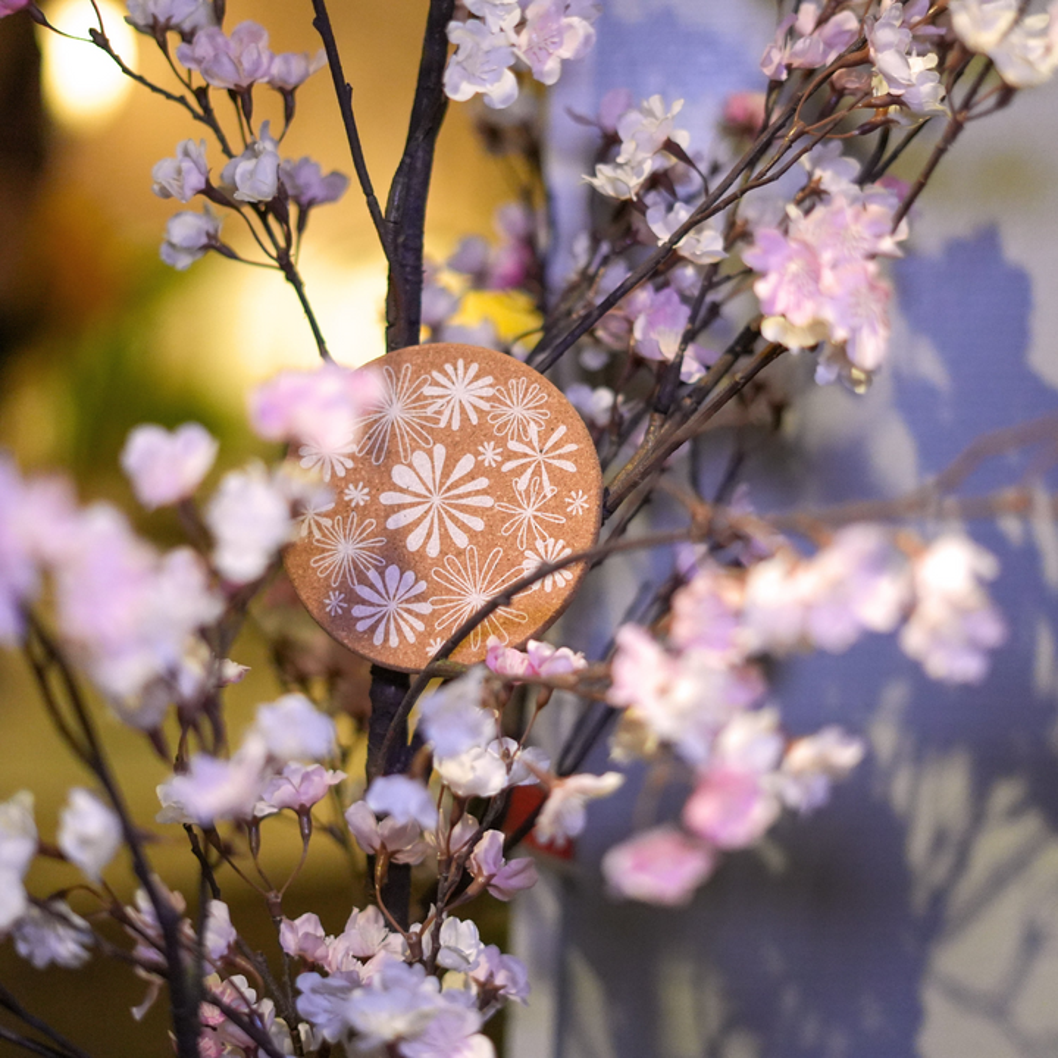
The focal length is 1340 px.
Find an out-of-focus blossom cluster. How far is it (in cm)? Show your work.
Location: (731, 684)
Edge pixels: (604, 863), (951, 534)
Size in pixels = √((951 − 604)² + (863 − 534)²) = 478 px
Physical size ≈ 11.6 cm
Distance from the camera = focal length × physical size ÷ size in pixels = 1340 × 11.6 ÷ 478 = 32.5 cm
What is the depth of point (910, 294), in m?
0.600
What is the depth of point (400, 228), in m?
0.489
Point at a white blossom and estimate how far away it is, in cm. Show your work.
Location: (247, 523)
Edge pixels: (241, 582), (254, 463)
Size in pixels = √((254 − 241)² + (582 − 463)²) = 120 px
Physical size ≈ 3.0 cm
Distance from the camera = focal length × physical size ÷ size in pixels = 1340 × 3.0 ÷ 120 = 33.5 cm
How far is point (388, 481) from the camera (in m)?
0.460
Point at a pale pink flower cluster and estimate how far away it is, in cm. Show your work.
Location: (829, 272)
Edge pixels: (817, 378), (839, 168)
Size in pixels = √((839 − 817)² + (378 − 168)²) = 211 px
Physical size ≈ 6.1 cm
Distance from the camera = focal length × physical size ÷ size in pixels = 1340 × 6.1 ÷ 211 = 38.7 cm
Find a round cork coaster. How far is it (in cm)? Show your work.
Location: (448, 507)
Edge pixels: (348, 645), (542, 378)
Size in pixels = √((542 − 348)² + (645 − 378)²) = 330 px
Physical size ≈ 11.3 cm
Distance from the camera = focal length × physical size ÷ size in pixels = 1340 × 11.3 ÷ 330 = 45.9 cm
